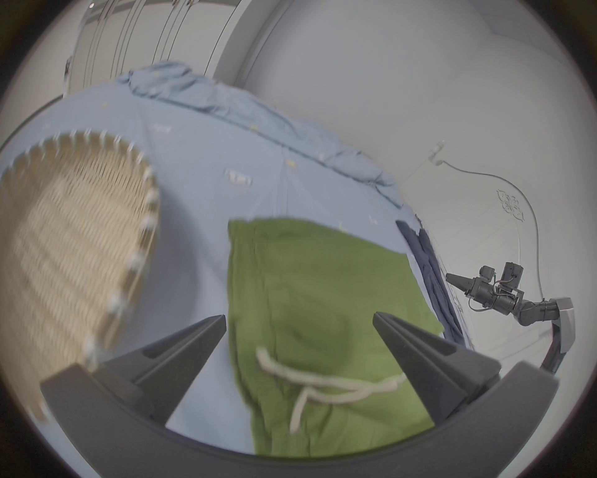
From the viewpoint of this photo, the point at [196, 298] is 13.0 cm away.
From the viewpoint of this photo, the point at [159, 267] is 12.3 cm away.
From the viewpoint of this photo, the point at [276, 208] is 26.6 cm away.
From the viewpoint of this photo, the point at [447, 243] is 75.6 cm away.
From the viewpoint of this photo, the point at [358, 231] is 37.6 cm away.
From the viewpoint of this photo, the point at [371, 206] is 55.0 cm away.
